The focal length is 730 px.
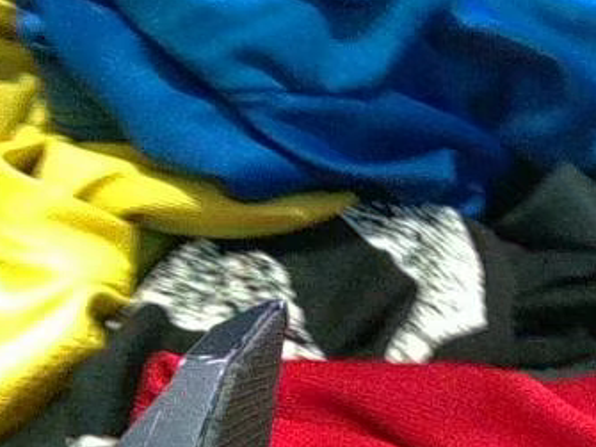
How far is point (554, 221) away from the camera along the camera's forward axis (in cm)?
23.8

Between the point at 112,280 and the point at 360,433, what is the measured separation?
0.08 metres

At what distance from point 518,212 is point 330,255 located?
7.1cm

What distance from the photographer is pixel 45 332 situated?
190 millimetres

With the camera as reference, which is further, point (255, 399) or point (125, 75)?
point (125, 75)

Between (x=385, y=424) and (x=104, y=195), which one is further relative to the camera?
(x=104, y=195)

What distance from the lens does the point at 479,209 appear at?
9.46 inches

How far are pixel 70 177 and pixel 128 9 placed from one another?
50 millimetres

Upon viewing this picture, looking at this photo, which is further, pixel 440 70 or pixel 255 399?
pixel 440 70

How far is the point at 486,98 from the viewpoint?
223 millimetres

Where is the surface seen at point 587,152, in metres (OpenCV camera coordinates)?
(0.104, -0.025, 0.249)

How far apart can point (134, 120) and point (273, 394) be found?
12.8 cm

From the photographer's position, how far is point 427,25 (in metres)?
0.20

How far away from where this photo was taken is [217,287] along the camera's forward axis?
0.21m

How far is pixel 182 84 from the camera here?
0.680 ft

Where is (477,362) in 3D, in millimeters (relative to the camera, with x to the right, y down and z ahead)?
(50, 38, 195)

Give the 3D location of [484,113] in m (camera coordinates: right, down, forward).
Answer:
(0.060, -0.035, 0.226)

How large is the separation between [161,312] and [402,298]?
0.221ft

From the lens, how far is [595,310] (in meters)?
0.23

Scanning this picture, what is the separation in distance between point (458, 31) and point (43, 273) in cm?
13.3

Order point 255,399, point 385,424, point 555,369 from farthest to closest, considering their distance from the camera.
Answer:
point 555,369 → point 385,424 → point 255,399

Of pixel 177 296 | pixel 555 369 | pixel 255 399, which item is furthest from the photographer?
pixel 555 369

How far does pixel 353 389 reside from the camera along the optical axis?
185 mm
